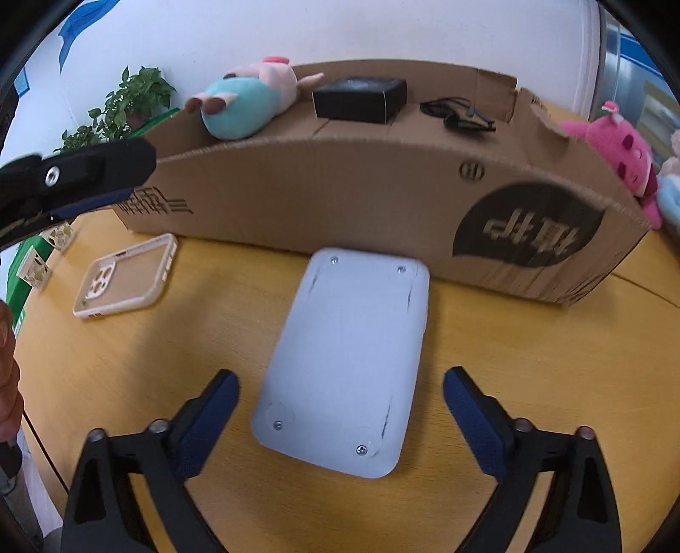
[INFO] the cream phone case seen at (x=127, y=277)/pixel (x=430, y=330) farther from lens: The cream phone case seen at (x=127, y=277)
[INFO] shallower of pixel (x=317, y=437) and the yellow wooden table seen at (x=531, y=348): Pixel (x=317, y=437)
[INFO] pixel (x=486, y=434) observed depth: 3 inches
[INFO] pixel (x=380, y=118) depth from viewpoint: 10 inches
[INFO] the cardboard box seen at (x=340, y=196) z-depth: 4 inches
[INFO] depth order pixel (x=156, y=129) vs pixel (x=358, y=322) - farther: Pixel (x=156, y=129)
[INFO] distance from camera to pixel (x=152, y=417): 5 inches
